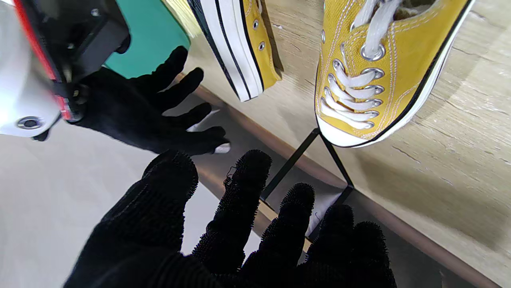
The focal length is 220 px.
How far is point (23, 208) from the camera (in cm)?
60.2
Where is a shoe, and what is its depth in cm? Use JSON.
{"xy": [229, 19], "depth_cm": 19.4}
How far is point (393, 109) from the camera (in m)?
0.156
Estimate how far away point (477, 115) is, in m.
0.160
